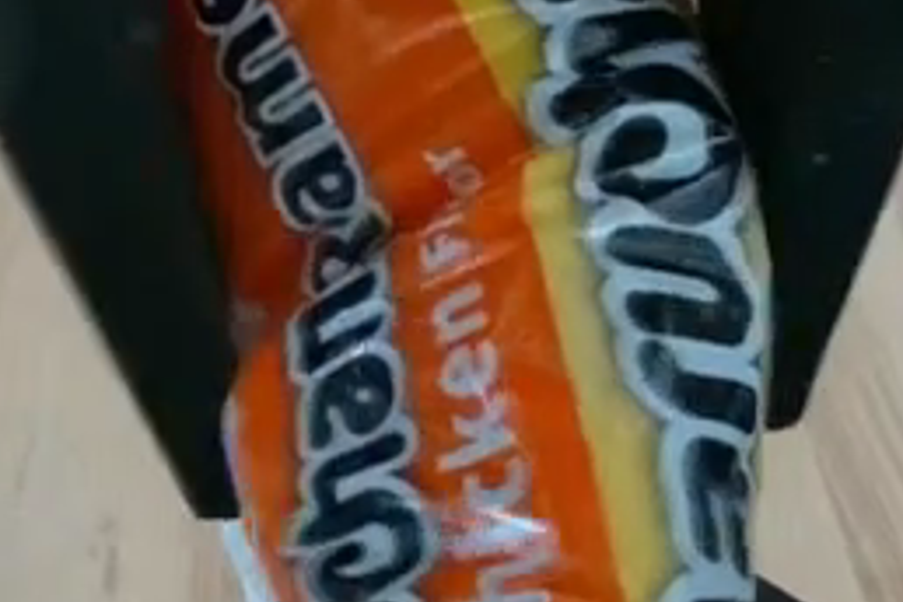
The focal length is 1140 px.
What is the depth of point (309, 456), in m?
0.087
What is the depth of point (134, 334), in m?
0.095
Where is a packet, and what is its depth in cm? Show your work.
Pixel: (477, 187)
Endpoints: (228, 421), (765, 345)
Apparent size = √((765 − 228)² + (421 − 345)²) = 542 px
Physical size ≈ 4.3 cm
Depth = focal length × physical size / apparent size = 1140 × 4.3 / 542 = 9.0 cm
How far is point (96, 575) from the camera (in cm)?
23.3
